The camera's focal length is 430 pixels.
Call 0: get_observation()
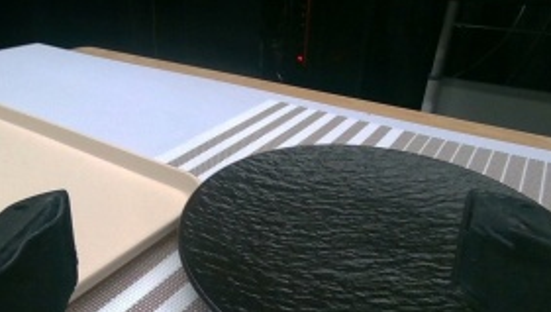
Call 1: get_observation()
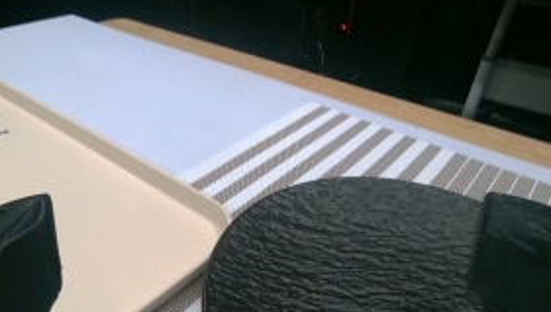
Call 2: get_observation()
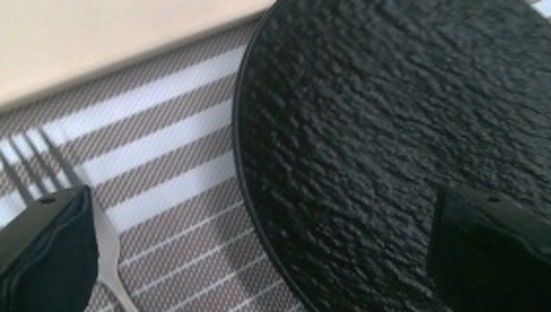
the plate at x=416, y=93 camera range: 23 centimetres.
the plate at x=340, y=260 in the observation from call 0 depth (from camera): 23 centimetres.
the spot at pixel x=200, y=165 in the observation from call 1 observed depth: 34 centimetres.
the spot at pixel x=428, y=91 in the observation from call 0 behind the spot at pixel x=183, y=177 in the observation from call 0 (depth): 140 centimetres.
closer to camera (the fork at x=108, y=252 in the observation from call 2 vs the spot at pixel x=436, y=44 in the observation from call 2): The fork at x=108, y=252 in the observation from call 2.
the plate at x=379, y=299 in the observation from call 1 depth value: 23 centimetres.
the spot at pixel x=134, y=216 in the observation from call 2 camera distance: 17 centimetres.
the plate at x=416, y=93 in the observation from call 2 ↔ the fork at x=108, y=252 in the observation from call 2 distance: 17 centimetres.
